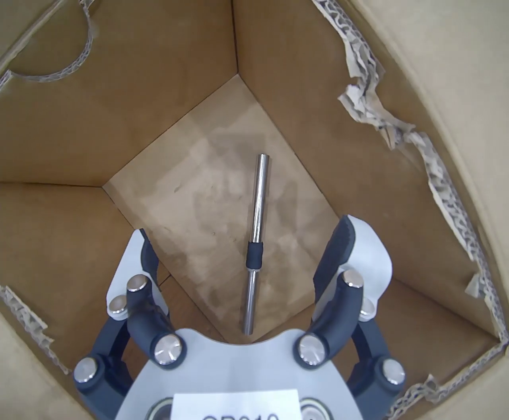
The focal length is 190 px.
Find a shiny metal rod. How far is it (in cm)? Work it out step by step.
Location: (257, 223)
Edges: (246, 335), (265, 153)
Span in pixels = √((265 - 246)² + (335 - 153)²) = 183 px
Actual span ≈ 23.4 cm
Depth = focal length × actual span / span in pixels = 190 × 23.4 / 183 = 24.3 cm
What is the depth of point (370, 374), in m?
0.064
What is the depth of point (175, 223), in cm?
25.0
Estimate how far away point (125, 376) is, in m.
0.069
